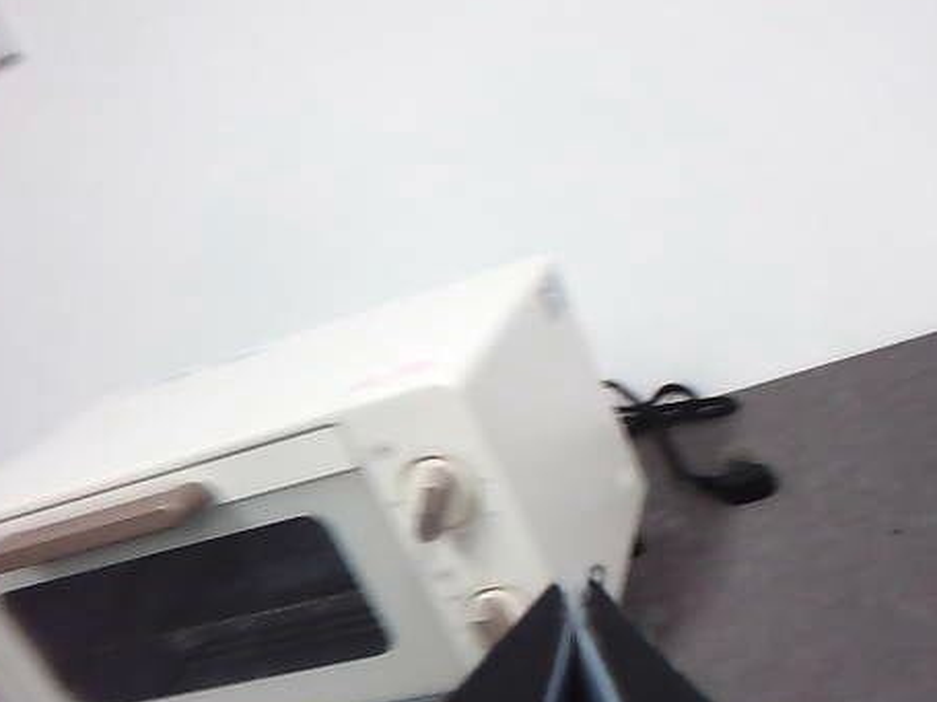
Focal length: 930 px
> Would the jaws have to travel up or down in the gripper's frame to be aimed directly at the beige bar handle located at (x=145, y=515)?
down
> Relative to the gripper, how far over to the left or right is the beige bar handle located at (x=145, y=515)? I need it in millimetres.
left: 202 mm
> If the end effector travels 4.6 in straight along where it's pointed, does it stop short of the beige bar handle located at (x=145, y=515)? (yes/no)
yes
